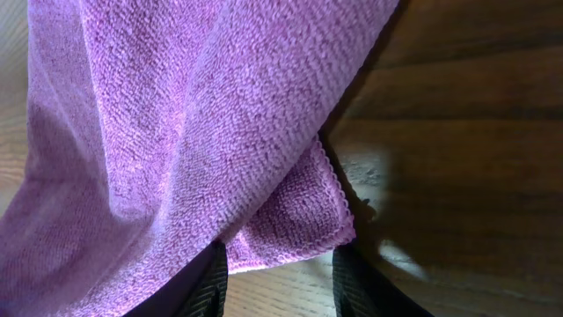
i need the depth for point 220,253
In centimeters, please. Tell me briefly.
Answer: Point 220,253 has a depth from the camera of 9 cm.
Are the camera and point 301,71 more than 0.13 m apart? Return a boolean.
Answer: False
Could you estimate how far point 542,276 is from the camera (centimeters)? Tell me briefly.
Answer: The range from the camera to point 542,276 is 6 cm.
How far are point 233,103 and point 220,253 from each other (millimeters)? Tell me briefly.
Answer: Going straight from point 233,103 to point 220,253 covers 47 mm.
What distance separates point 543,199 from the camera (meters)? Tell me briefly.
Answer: The camera sees point 543,199 at a depth of 0.06 m.
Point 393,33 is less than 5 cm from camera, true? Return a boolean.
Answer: False
